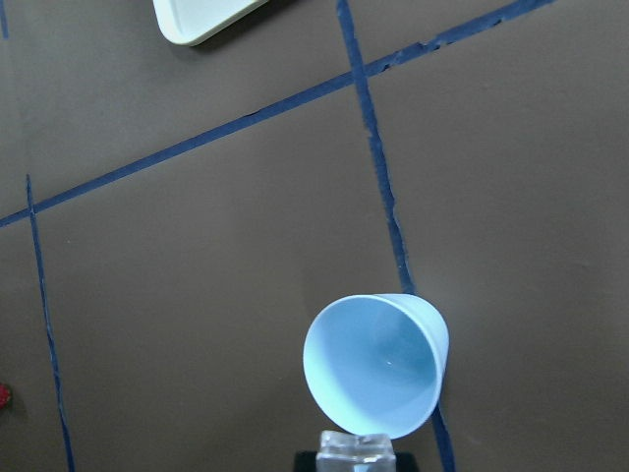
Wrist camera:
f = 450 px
<question>How far from the spot at <16, 427> is the spot at <201, 303>? Use centimetres. Number only.</question>
<answer>31.4</answer>
<question>Checking: how far is the spot at <201, 303> from my camera right now? Use centimetres. Number only.</question>
<answer>39.8</answer>
<question>What depth would a depth sensor at the camera report for the spot at <561, 385>? Use centimetres. Number only.</question>
<answer>27.6</answer>
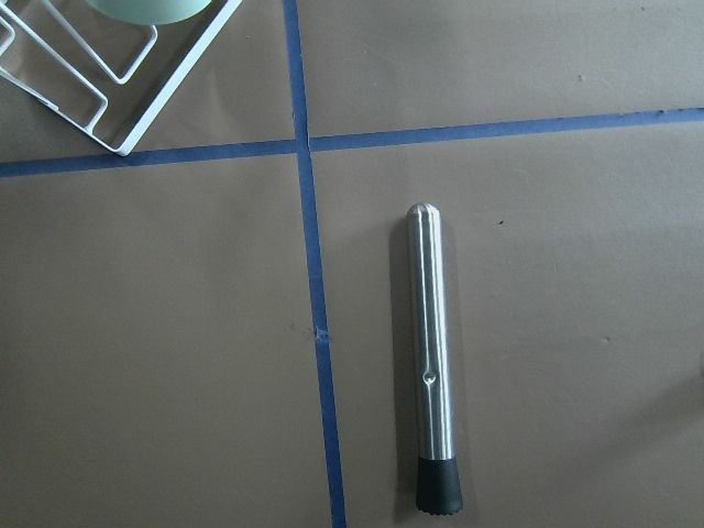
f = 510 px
<question>How far from the spot at <656, 391> is the spot at <186, 282>? Use centimetres. Number only.</question>
<answer>34.7</answer>
<question>Checking: how far is the spot at <263, 417> from my camera right now? Use centimetres. Number only.</question>
<answer>35.5</answer>
<question>What depth would a depth sensor at the camera report for the spot at <186, 282>? Use centimetres. Number only.</question>
<answer>35.3</answer>
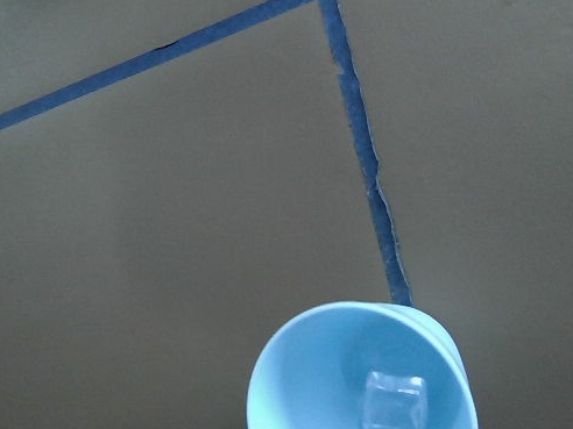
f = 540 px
<question>How far from the spot at <117, 365> is the spot at <515, 307>? Use centimetres. Number only.</question>
<answer>21.5</answer>
<question>Checking: how far is the spot at <84, 255> from my camera right now? Use centimetres. Number only.</question>
<answer>32.0</answer>
<question>What depth would a depth sensor at the camera report for the spot at <486, 54>? Use centimetres. Number only.</question>
<answer>24.3</answer>
